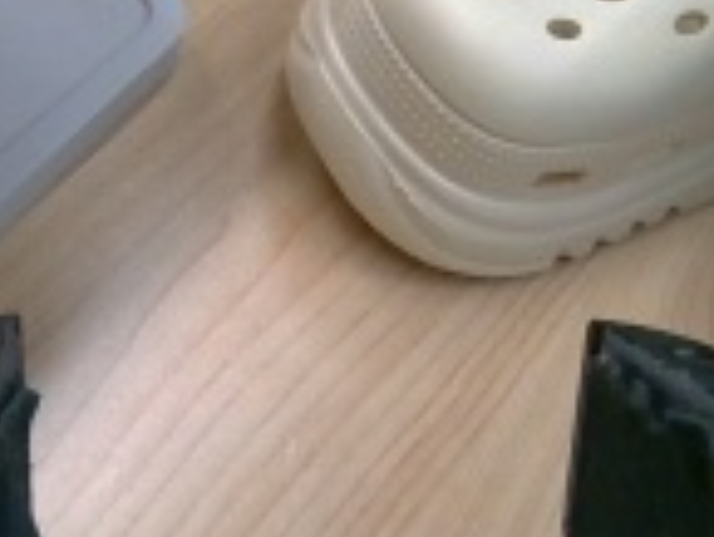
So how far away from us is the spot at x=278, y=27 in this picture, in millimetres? 330 millimetres.
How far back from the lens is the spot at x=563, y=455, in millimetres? 270 millimetres.
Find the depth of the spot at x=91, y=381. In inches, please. 9.3 inches.
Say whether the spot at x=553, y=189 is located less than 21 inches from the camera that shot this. Yes.
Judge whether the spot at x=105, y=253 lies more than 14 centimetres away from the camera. Yes.
